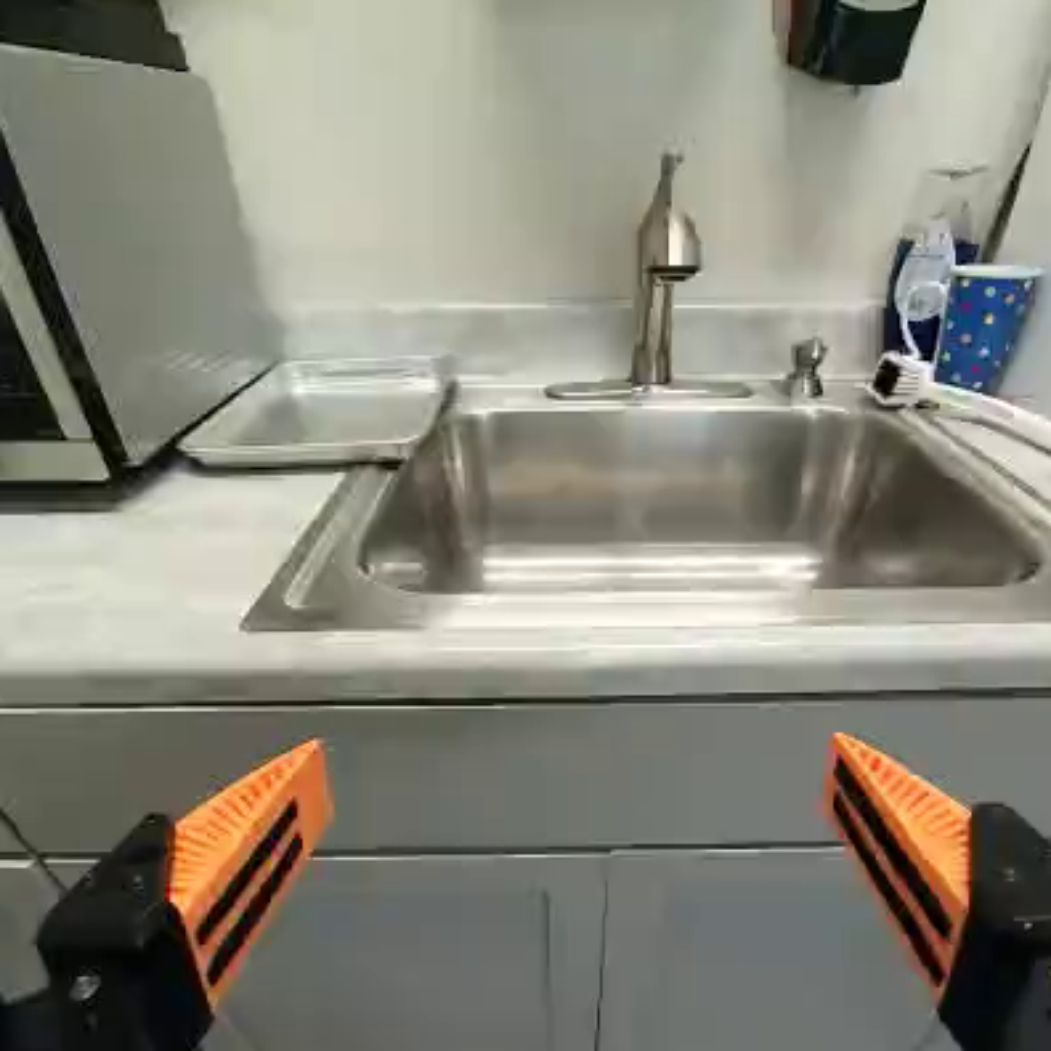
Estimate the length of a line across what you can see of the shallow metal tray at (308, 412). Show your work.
True span ≈ 25.1 cm
Edges: (209, 417), (440, 407)
Span in the image = √((440 - 209)² + (417 - 407)²) = 231 px
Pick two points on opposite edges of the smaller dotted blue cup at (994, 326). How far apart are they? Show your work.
True span ≈ 8.2 cm
Edges: (946, 317), (1021, 332)
Span in the image = √((1021 - 946)² + (332 - 317)²) = 76 px
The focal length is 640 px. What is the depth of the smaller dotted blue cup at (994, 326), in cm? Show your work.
Depth = focal length × true span / span in the image = 640 × 8.2 / 76 = 69.1 cm
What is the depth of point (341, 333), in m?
0.832
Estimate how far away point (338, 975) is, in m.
0.609
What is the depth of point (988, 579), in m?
0.544
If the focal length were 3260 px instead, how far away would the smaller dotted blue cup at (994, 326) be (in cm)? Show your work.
Depth = focal length × true span / span in the image = 3260 × 8.2 / 76 = 351.7 cm
